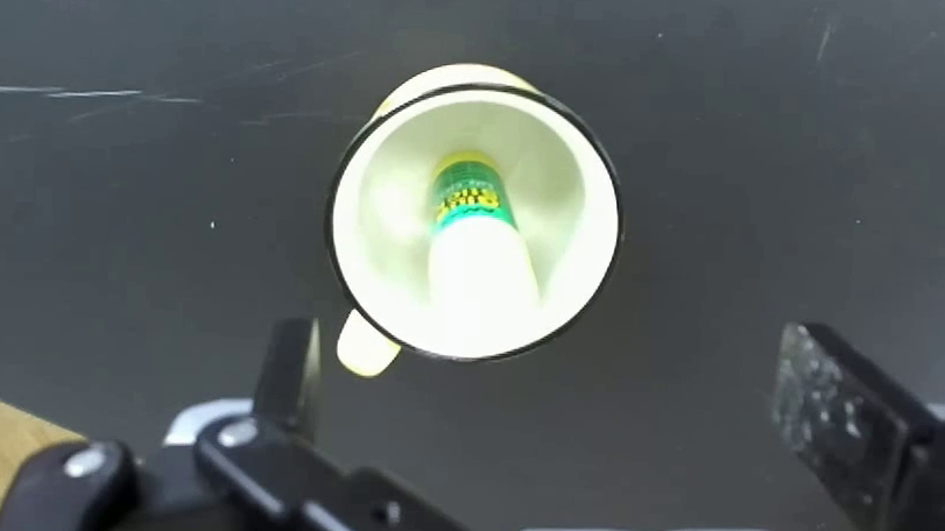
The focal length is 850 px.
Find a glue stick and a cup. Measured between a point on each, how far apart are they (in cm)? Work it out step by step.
Glue stick: at (480, 236), depth ≈ 26.3 cm
Cup: at (388, 231), depth ≈ 29.7 cm
Offset in the image plane ≈ 2.9 cm
Depth offset = 29.7 - 26.3 = 3.4 cm
Total distance = √(offset in the image plane² + depth offset²) = √(2.9² + 3.4²) = 4.5 cm
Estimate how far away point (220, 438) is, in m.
0.11
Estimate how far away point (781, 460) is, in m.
0.40
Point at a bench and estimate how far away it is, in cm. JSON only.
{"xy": [50, 182], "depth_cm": 36.7}
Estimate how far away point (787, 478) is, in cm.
40.5
